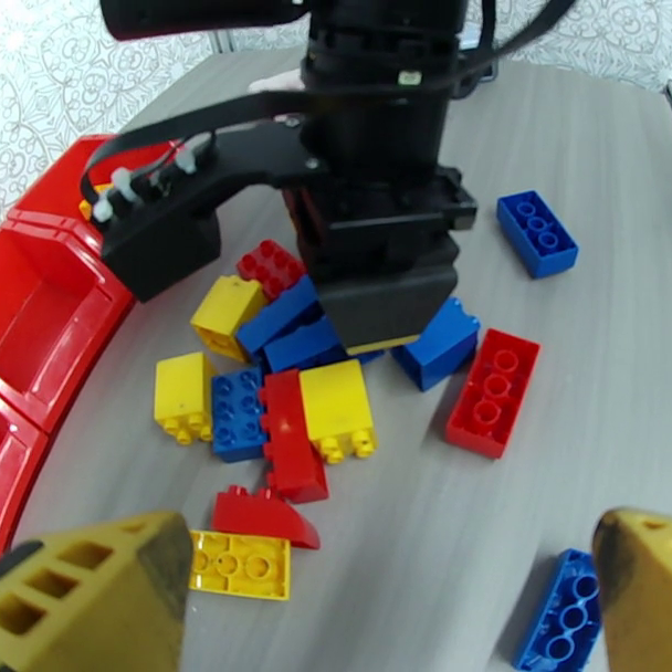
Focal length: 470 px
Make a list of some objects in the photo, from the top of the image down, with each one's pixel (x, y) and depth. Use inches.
1. red plastic bin: [54, 199]; 13.6 in
2. blue toy brick: [542, 241]; 11.3 in
3. yellow toy brick: [232, 302]; 10.7 in
4. yellow toy brick: [182, 408]; 9.2 in
5. yellow toy brick: [338, 415]; 8.8 in
6. red toy brick: [483, 418]; 9.1 in
7. blue toy brick: [239, 434]; 9.2 in
8. red toy brick: [297, 473]; 8.2 in
9. red toy brick: [235, 511]; 7.8 in
10. yellow toy brick: [237, 565]; 7.6 in
11. blue toy brick: [565, 630]; 6.2 in

